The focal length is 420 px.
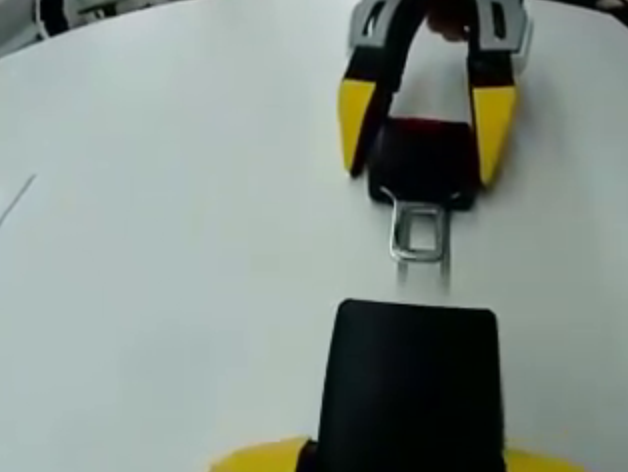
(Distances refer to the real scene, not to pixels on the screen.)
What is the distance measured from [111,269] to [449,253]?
0.521 feet

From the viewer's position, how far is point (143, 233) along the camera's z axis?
8.12 inches

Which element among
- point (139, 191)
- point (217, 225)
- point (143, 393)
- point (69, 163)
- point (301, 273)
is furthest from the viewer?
point (69, 163)

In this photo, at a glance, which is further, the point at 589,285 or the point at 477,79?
the point at 477,79

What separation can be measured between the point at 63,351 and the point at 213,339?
0.07 meters

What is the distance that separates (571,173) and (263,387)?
0.634 ft

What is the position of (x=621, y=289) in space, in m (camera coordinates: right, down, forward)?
(0.131, 0.022, 0.147)

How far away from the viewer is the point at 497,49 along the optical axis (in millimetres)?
183

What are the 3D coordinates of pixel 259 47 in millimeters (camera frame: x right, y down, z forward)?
(-57, -177, 371)

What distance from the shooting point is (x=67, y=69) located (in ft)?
1.48

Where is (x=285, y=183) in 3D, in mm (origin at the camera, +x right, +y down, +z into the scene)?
(-15, -27, 219)

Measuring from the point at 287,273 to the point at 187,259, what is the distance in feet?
0.16

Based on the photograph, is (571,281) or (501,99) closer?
(571,281)

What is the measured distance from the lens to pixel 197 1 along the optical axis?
58.2 cm

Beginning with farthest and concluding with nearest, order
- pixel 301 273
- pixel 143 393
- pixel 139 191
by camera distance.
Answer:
1. pixel 139 191
2. pixel 301 273
3. pixel 143 393

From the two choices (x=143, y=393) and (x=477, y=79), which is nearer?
(x=143, y=393)

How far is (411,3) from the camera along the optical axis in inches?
8.38

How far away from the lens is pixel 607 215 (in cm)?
17.8

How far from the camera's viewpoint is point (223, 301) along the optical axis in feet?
0.56

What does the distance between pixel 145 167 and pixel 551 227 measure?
0.761ft

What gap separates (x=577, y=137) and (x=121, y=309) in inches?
10.81

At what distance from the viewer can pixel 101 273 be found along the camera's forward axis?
0.19 metres

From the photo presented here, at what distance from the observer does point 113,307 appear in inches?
6.90
